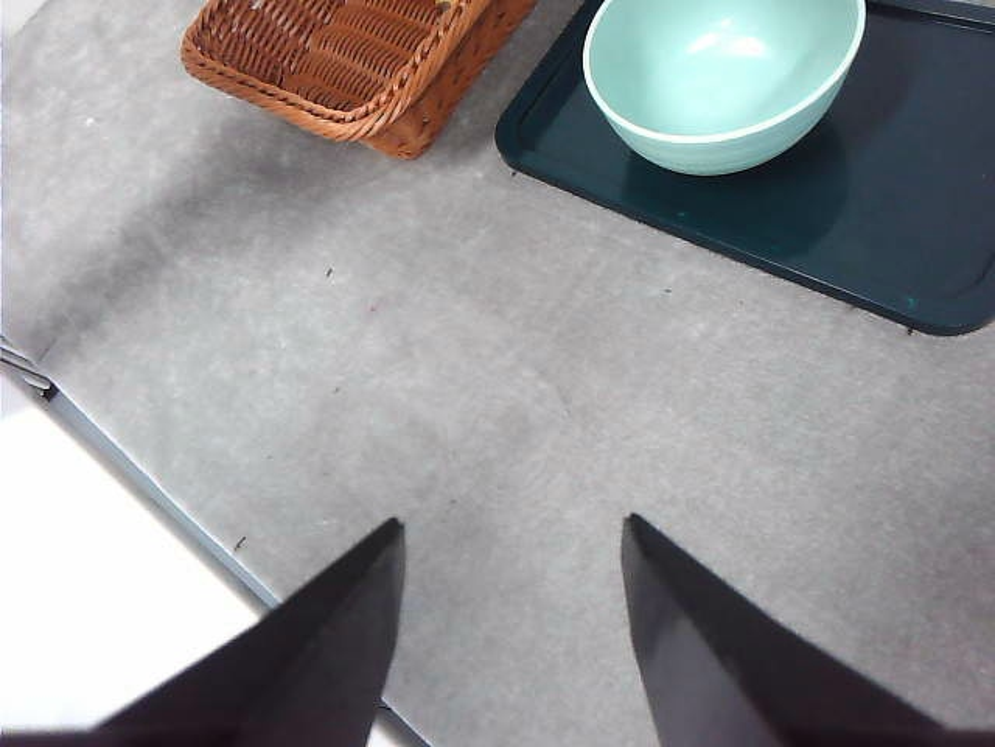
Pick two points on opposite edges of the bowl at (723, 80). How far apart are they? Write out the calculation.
Physical span ≈ 10.4 cm
Opposite edges: (588, 87), (840, 87)
Apparent span = 840 - 588 = 252 px
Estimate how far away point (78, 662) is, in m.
0.358
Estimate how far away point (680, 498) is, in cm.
29.8
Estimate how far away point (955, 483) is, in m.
0.268
